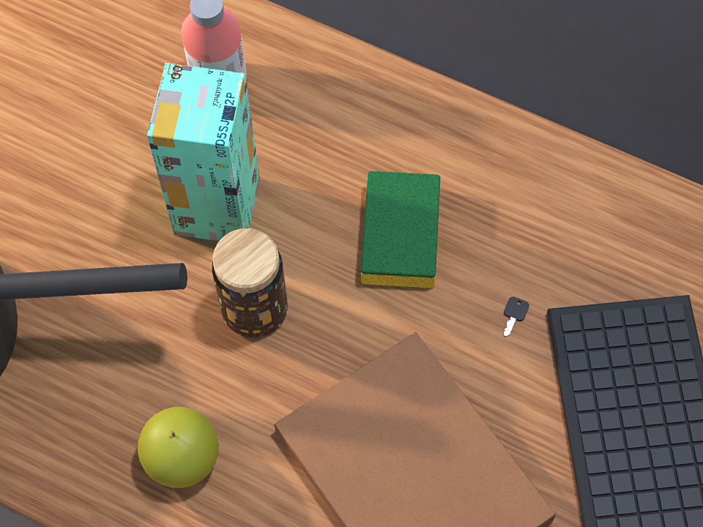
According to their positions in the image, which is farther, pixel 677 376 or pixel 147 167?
pixel 147 167

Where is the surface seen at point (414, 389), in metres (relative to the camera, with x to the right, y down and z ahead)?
(0.055, 0.111, 1.304)

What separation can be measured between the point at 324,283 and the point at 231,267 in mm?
140

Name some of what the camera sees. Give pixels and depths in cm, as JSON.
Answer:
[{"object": "key", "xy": [515, 312], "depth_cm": 135.5}]

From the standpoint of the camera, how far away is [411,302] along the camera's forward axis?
136.4 cm

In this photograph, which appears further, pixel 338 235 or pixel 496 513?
pixel 338 235

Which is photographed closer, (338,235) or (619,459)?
(619,459)

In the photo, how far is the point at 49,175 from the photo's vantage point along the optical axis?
142.5cm

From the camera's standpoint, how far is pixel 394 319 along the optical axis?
1.36 meters

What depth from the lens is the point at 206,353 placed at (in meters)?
1.34

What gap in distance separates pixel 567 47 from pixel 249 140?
54.5 centimetres

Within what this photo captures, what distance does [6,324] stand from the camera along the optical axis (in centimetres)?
131.7

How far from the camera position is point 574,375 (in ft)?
4.31

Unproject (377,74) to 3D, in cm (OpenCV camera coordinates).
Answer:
(2.6, -18.8, 146.9)

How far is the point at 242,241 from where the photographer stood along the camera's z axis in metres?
1.27

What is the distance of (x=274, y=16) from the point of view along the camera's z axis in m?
1.50

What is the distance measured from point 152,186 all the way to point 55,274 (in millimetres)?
202
